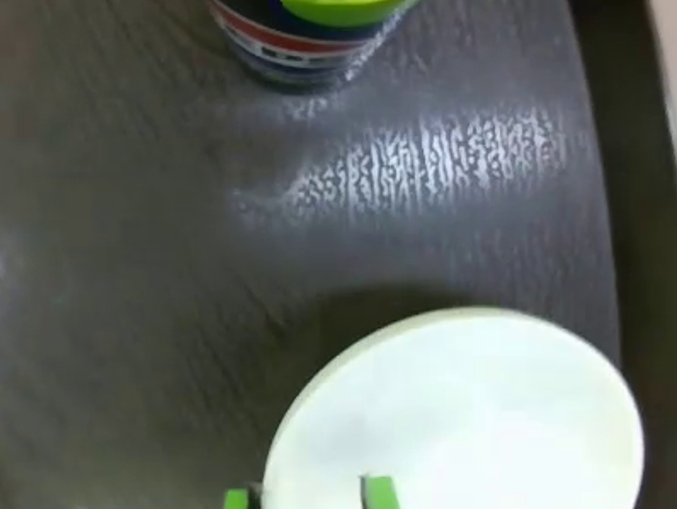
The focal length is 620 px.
How far off is the tray at (79, 290) from whoever took this picture?
Approx. 7.4 inches.
Can you measure point (119, 412) to the tray at (79, 290)?
Approx. 1.7 inches.
What depth would a depth sensor at the camera report for point (499, 38)?
Approx. 7.7 inches.
Is point (155, 497) further back in the scene than point (494, 402)? (Y/N)
Y.
Give the depth of point (119, 412) relative to the camera.
Approx. 7.5 inches.
camera to point (131, 135) distance pls
Approx. 7.2 inches.
